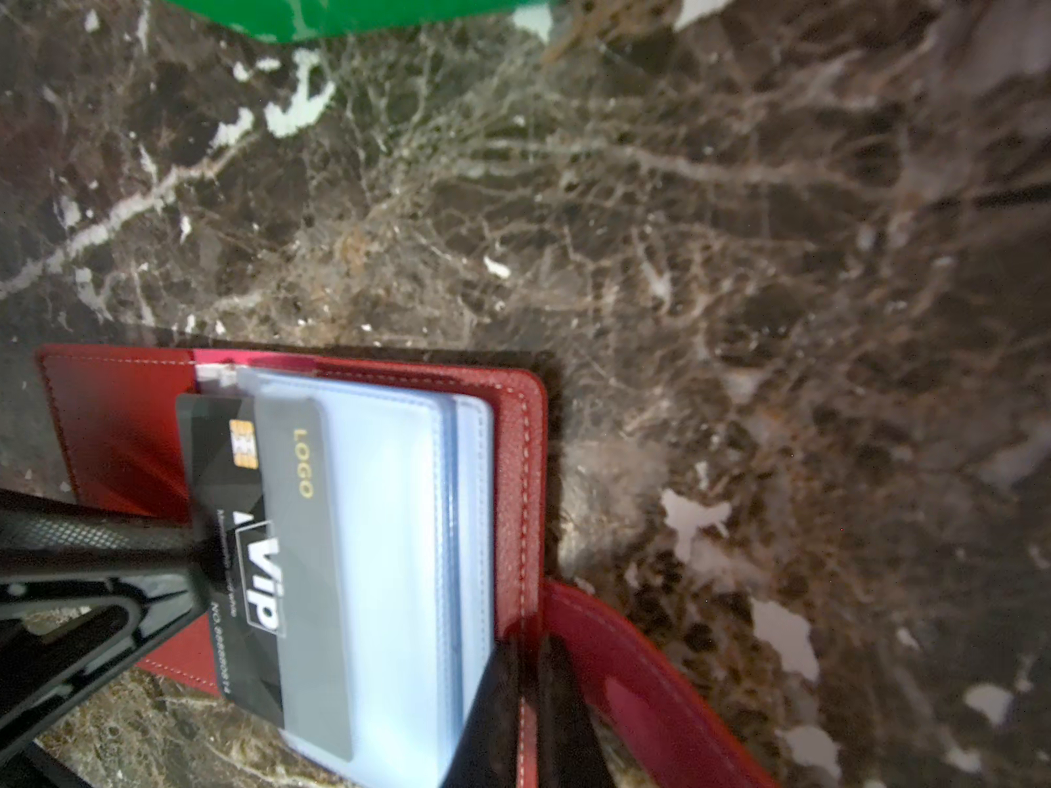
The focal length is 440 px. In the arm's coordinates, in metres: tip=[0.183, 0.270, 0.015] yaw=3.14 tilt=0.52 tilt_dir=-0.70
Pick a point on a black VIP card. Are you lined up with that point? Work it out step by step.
Black VIP card: at (216, 419)
Going straight down, the gripper lands at: (529, 646)
Offset right in the image ≈ -0.078 m
Offset up in the image ≈ 0.046 m
Image right, in the arm's axes = (cos(yaw), sin(yaw)) = (cos(3.14), sin(3.14)) = (-1.000, 0.002)
Image up, in the arm's axes = (-sin(yaw), cos(yaw)) = (-0.002, -1.000)
Move = offset right · image right + offset up · image up = -0.078 · (-1.000, 0.002) + 0.046 · (-0.002, -1.000) = (0.078, -0.046) m
New position = tip + move = (0.183, 0.270) + (0.078, -0.046) = (0.261, 0.224) m
Length of the move = √(0.078² + (-0.046)²) = 0.091 m
Lined up (within 0.02 m)? 0.091 ≥ 0.02, so no
